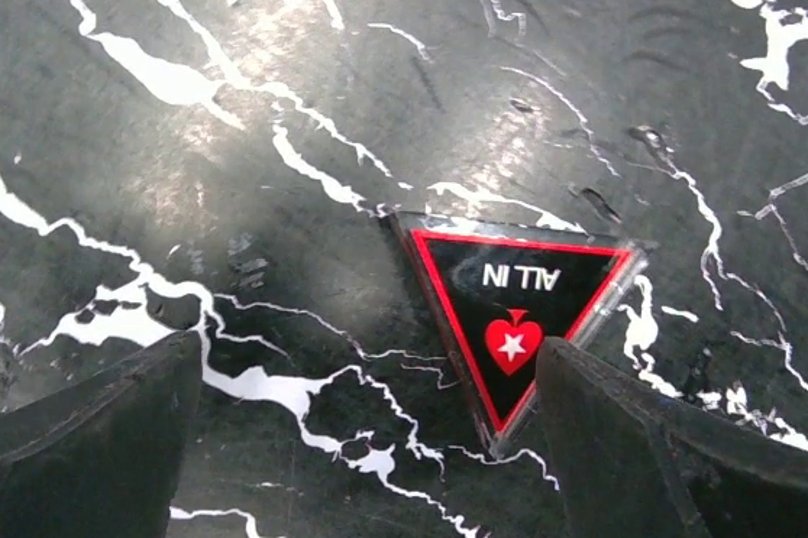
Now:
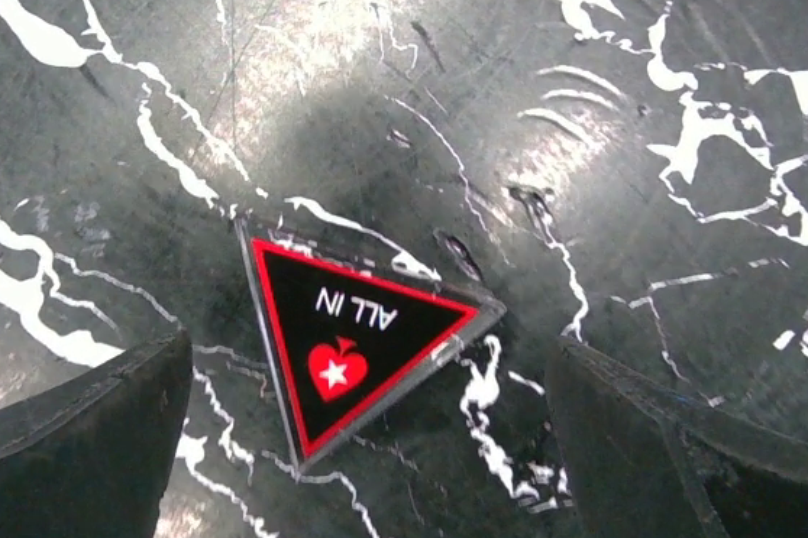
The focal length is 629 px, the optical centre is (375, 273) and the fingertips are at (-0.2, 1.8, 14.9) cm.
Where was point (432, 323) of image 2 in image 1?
[591, 274]
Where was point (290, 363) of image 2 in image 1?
[469, 347]
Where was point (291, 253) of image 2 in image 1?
[450, 236]
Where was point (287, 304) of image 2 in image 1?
[456, 288]
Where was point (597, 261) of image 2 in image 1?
[719, 181]
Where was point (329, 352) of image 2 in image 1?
[503, 326]
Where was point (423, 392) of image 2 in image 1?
[591, 345]
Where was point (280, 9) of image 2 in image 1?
[390, 4]
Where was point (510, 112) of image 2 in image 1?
[615, 58]
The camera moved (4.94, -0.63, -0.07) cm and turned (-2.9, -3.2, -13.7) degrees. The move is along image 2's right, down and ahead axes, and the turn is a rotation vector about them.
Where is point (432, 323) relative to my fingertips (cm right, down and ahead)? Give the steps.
Same point in image 1: (591, 274)
Lens distortion: small
Without the rotation = (591, 274) rotated by (2.9, 3.2, 13.7) degrees = (628, 299)
Shift in x = 628 − 432 = 196 px
Pixels from centre = 628 − 375 = 253 px
Depth = (focal length × move right − pixels from centre × move ahead) / shift = (629 × 4.94 − 253 × (-0.07)) / 196 = (3107.26 − (-17.71)) / 196 = 3124.97 / 196 = 15.9 cm
Right of the camera = (x − centre x) × depth / focal length = (432 − 375) × 15.9 / 629 = 1.4 cm
Down from the camera = (y − centre y) × depth / focal length = (323 − 273) × 15.9 / 629 = 1.3 cm
Offset = (right, down, depth) − fingertips = (1.4, 1.3, 15.9) − (-0.2, 1.8, 14.9) = (1.6, -0.5, 1.0) cm
Would closing now pinch that exact spot? maybe
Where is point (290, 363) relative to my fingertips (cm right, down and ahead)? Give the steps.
Same point in image 1: (469, 347)
Lens distortion: small
Without the rotation = (469, 347) rotated by (2.9, 3.2, 13.7) degrees = (488, 340)
Shift in x = 488 − 290 = 198 px
Pixels from centre = 488 − 375 = 113 px
Depth = (focal length × move right − pixels from centre × move ahead) / shift = (629 × 4.94 − 113 × (-0.07)) / 198 = (3107.26 − (-7.91)) / 198 = 3115.17 / 198 = 15.7 cm
Right of the camera = (x − centre x) × depth / focal length = (290 − 375) × 15.7 / 629 = -2.1 cm
Down from the camera = (y − centre y) × depth / focal length = (363 − 273) × 15.7 / 629 = 2.2 cm
Offset = (right, down, depth) − fingertips = (-2.1, 2.2, 15.7) − (-0.2, 1.8, 14.9) = (-1.9, 0.4, 0.8) cm
Would closing now pinch that exact spot? yes
